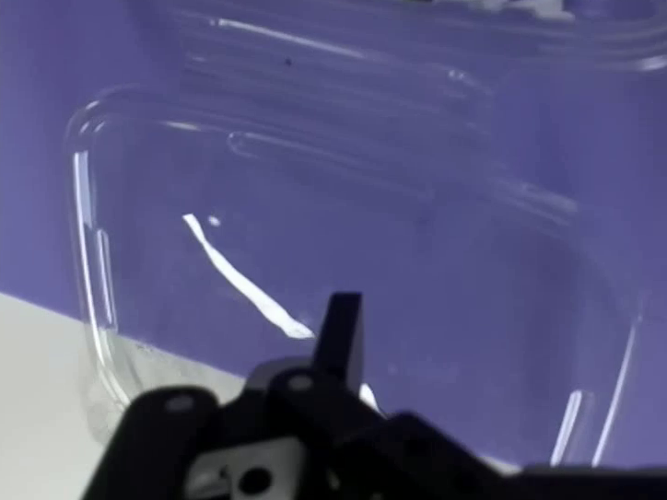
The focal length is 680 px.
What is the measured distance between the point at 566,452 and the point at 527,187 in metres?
0.09

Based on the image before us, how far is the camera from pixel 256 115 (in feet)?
0.74

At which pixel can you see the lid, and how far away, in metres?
(464, 281), 0.208 metres

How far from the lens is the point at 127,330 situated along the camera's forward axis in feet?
0.89

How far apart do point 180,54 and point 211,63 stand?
12 millimetres

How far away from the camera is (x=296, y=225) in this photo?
0.23 metres

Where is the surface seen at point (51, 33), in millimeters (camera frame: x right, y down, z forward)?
(-98, -76, 252)

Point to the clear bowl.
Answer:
(648,58)

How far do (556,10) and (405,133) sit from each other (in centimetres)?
5.6

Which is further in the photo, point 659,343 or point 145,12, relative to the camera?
point 145,12

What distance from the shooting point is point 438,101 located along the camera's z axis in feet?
0.65

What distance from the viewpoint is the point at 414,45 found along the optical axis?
0.651ft

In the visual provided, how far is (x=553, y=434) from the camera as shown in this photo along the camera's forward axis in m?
0.21

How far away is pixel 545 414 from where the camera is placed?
0.21m

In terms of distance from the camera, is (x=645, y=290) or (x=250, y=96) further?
(x=250, y=96)

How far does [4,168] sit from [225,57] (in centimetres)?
10.7

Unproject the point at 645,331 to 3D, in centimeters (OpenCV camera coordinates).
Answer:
(9.1, 2.4, 18.8)

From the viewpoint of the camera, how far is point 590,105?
18.1cm

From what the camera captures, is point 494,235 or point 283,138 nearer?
point 494,235
